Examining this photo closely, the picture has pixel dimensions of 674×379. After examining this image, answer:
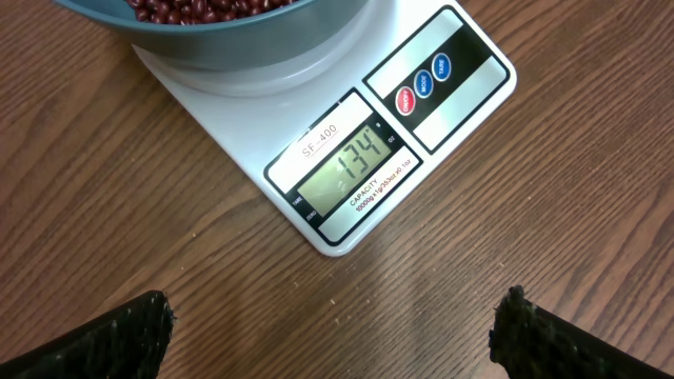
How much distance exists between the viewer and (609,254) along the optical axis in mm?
194

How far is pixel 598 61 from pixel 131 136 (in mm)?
288

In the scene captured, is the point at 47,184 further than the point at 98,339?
Yes

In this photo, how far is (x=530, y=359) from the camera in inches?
3.17

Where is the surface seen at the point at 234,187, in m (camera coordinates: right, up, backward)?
(-0.060, 0.002, -0.197)

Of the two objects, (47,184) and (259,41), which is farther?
(47,184)

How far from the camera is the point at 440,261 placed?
0.632 ft

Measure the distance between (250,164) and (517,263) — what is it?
15.8 cm

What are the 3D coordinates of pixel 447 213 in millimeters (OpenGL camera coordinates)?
(62, -13, -196)

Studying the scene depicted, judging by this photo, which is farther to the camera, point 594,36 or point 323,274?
point 594,36

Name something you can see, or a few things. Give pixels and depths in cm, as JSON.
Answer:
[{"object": "bowl", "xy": [233, 37], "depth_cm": 10.9}]

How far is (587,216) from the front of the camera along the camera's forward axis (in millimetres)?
197

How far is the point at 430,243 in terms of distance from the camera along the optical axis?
0.194m

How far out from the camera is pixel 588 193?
0.199m

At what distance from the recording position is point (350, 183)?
180mm

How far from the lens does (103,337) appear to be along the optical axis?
0.069 metres

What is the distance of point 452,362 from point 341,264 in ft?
0.264

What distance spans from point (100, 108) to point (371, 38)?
0.165 meters
